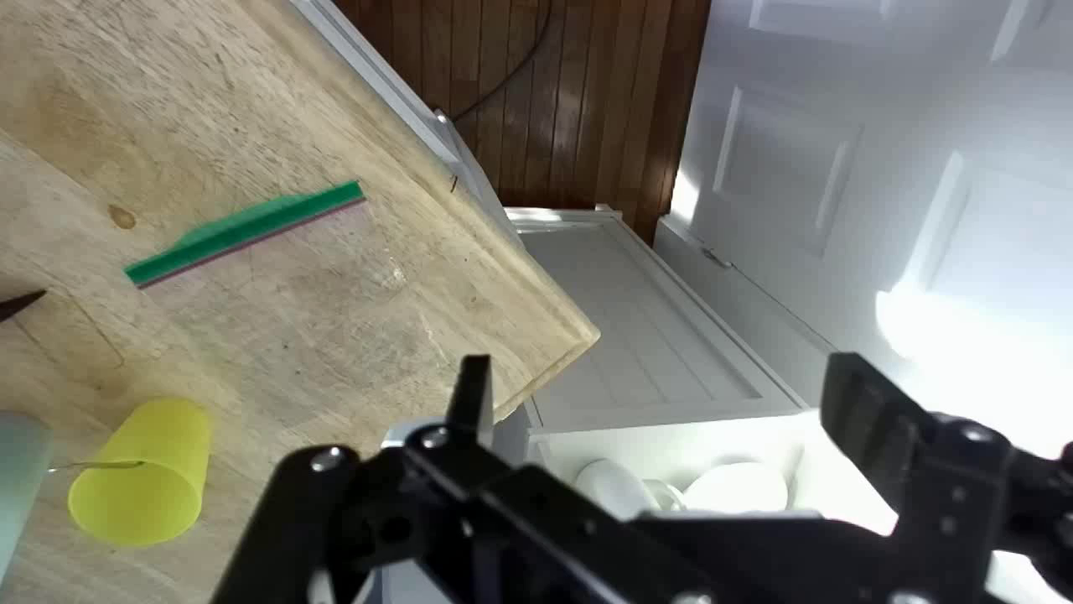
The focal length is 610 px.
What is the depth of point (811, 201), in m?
0.972
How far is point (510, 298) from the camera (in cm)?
49.4
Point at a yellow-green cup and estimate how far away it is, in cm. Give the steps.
Position in the image: (132, 504)
Edge pixels: (108, 441), (198, 515)
Apparent size = sqrt((198 - 108)^2 + (515 - 441)^2) = 117 px
Physical size ≈ 7.8 cm
Depth = focal length * physical size / apparent size = 610 * 7.8 / 117 = 40.7 cm
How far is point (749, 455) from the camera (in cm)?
73.7
